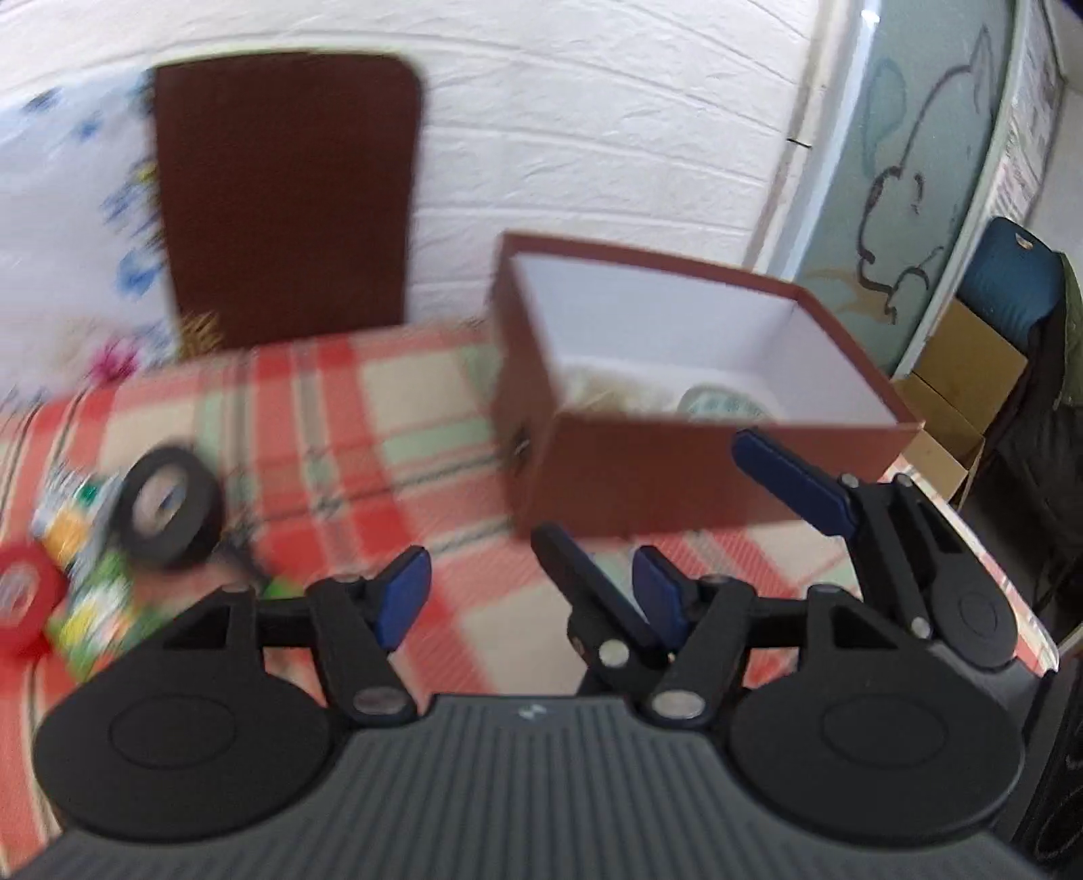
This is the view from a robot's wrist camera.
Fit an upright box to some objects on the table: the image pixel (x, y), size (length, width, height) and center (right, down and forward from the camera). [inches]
- black tape roll: [168, 512], [3.1, 2.5, 1.3], [-8.1, 1.7, 8.6] in

